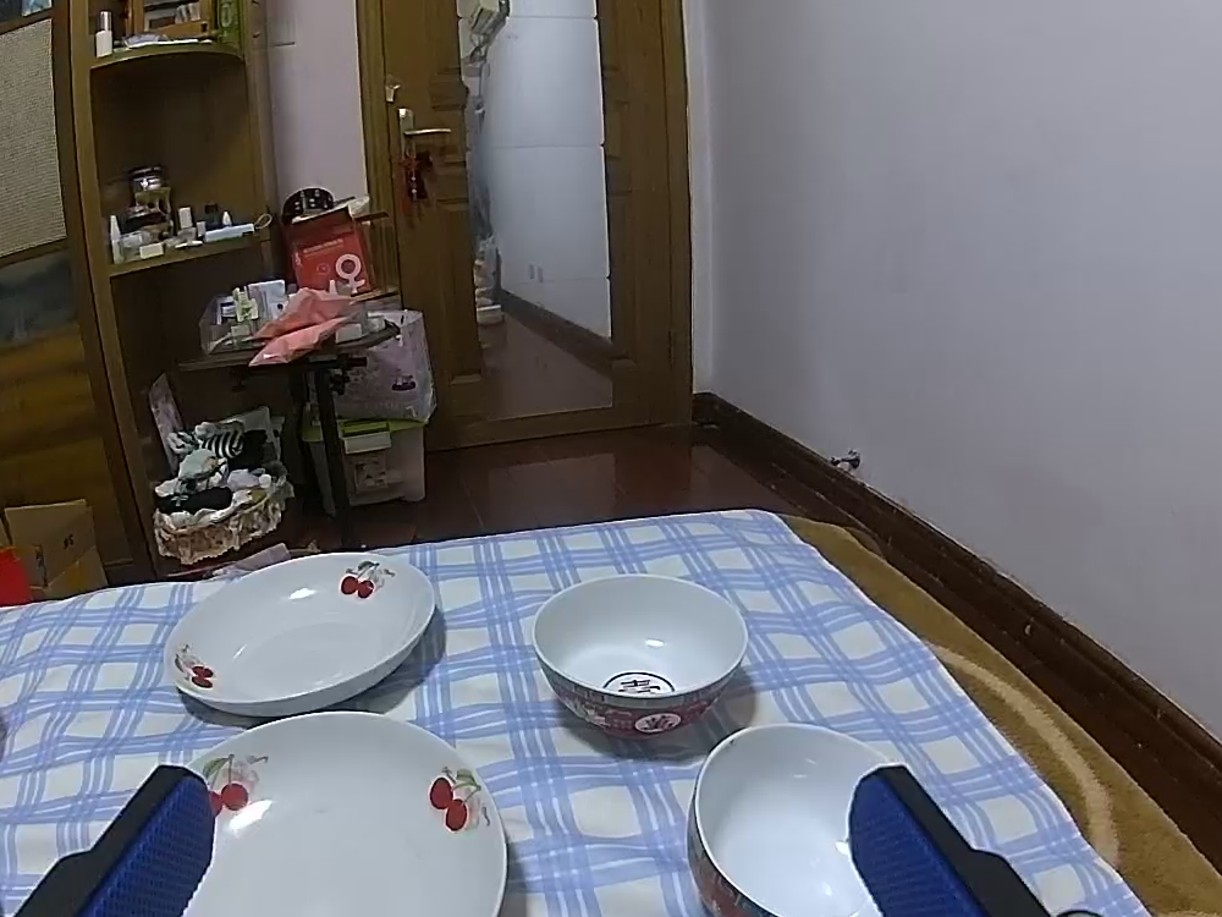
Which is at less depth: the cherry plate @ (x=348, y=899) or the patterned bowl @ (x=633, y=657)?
cherry plate
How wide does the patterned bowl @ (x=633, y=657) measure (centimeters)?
11.0
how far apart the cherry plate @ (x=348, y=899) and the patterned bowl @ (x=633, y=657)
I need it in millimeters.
213
